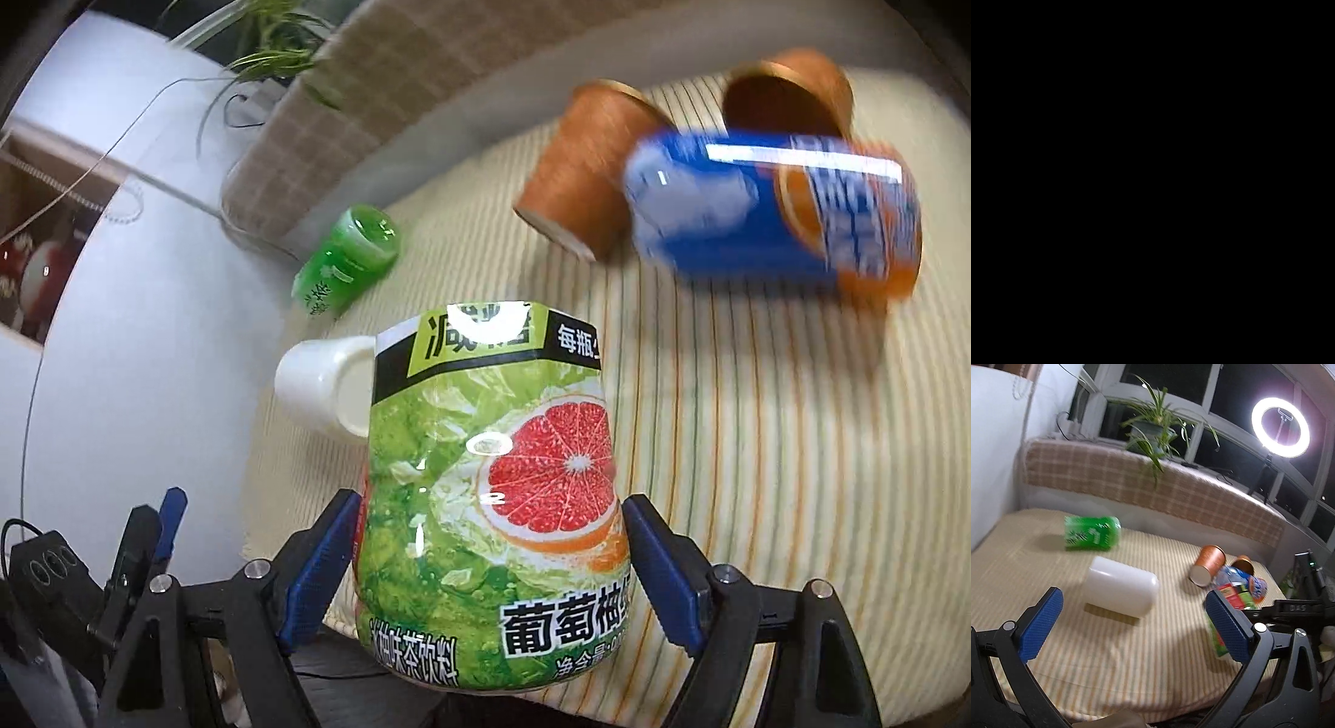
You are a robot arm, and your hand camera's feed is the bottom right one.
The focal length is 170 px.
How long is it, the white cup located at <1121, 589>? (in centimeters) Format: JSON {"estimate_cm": 9.8}
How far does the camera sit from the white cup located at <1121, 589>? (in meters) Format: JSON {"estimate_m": 0.216}
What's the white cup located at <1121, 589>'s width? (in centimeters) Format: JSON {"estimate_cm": 6.9}
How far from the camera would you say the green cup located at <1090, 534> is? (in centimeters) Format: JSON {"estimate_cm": 33.6}
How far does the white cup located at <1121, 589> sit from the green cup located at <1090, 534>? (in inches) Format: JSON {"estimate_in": 6.2}
